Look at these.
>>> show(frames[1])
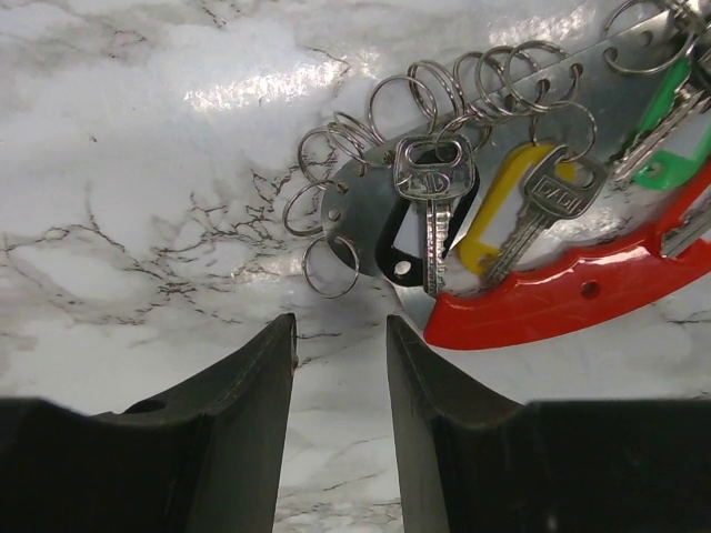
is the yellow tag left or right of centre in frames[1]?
right
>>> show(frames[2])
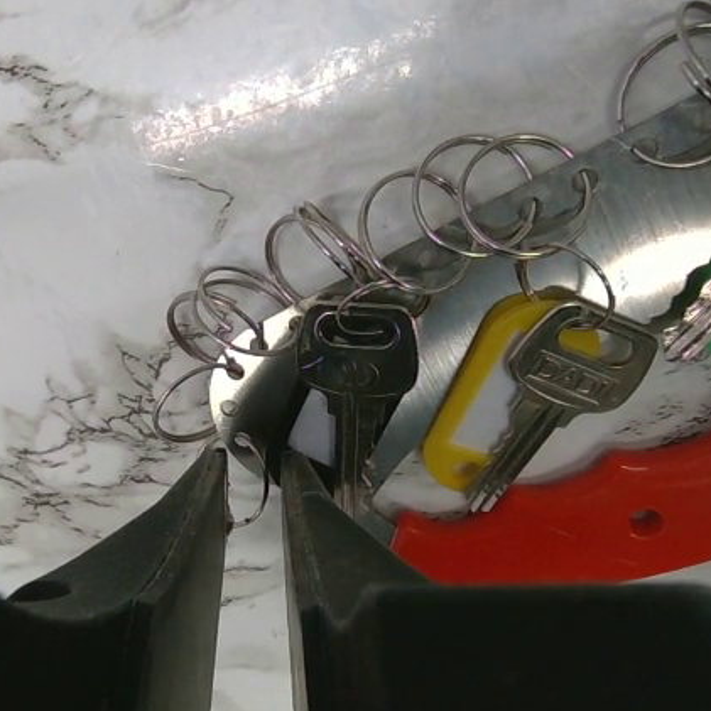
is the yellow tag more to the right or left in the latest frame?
right
